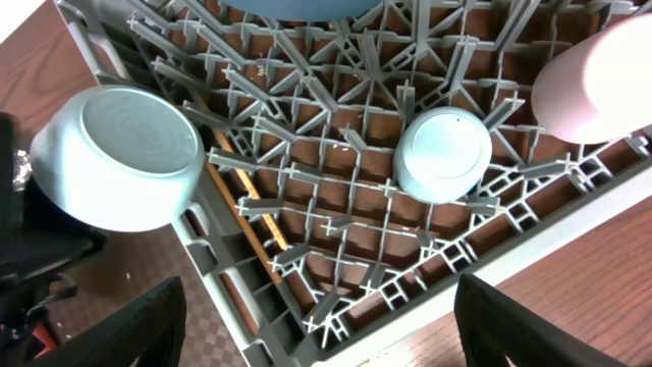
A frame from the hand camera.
**How far left or right of the fingertips is the white bowl near column 442, row 156?**
right: 7.8 centimeters

**What distance is the small white cup near column 116, row 152 from the robot's fingertips?**
19.7 centimeters

**Sideways distance, fingertips to the pinkish cup near column 592, row 95?**
right: 15.1 centimeters

**In the gripper's frame of reference, is the pinkish cup near column 592, row 95 up or down from the jaws' axis, and how much?**
up: 3.9 centimeters

